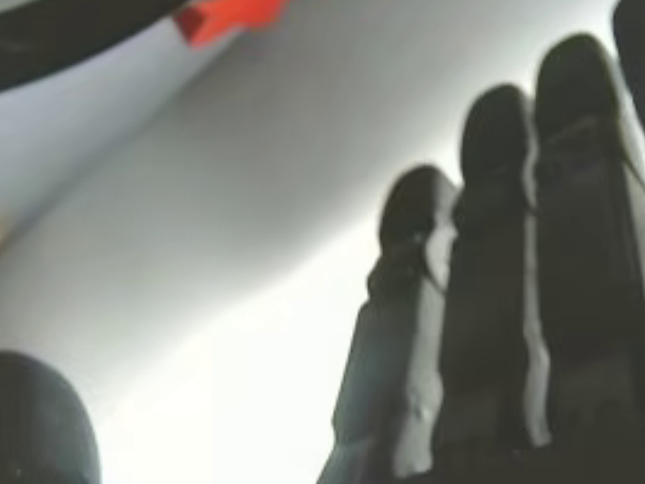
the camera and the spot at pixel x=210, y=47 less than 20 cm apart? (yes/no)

No

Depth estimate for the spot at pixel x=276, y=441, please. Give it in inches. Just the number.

17.7

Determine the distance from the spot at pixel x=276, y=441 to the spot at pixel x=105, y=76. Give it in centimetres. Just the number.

21.6

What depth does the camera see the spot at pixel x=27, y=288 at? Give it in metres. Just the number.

0.468

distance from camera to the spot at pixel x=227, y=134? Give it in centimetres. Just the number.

40.6

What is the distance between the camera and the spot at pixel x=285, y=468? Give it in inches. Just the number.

17.9

